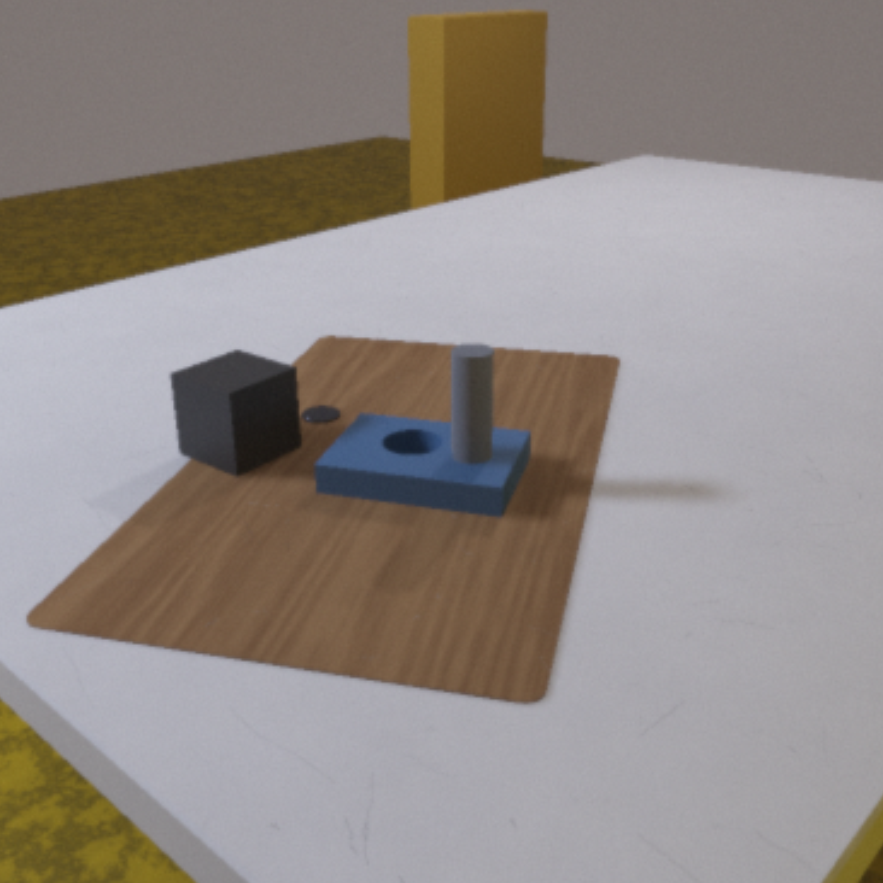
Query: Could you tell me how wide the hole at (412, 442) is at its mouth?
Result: 0.035 metres
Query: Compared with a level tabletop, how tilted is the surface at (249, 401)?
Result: 89°
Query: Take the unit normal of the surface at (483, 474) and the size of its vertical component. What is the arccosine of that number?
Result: 3°
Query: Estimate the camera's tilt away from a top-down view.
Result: 65°
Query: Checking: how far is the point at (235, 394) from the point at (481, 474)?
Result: 0.145 metres
